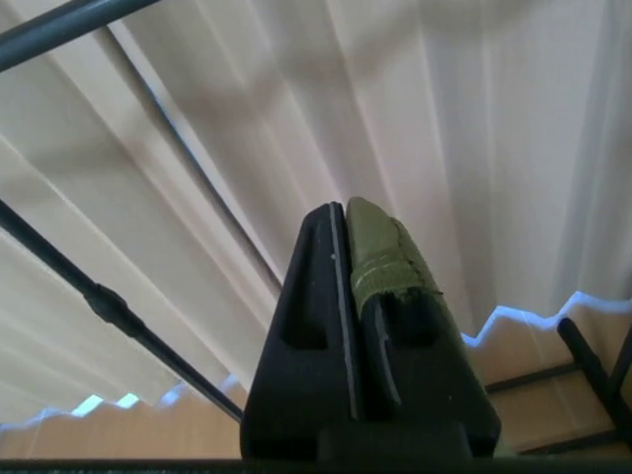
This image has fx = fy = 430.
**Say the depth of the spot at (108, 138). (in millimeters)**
approx. 683 mm

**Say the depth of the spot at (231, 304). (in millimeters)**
approx. 1026 mm

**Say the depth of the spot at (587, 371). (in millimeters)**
approx. 1016 mm

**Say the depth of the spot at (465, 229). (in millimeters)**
approx. 861 mm

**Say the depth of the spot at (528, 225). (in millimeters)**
approx. 886 mm

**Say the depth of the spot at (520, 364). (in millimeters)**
approx. 1094 mm

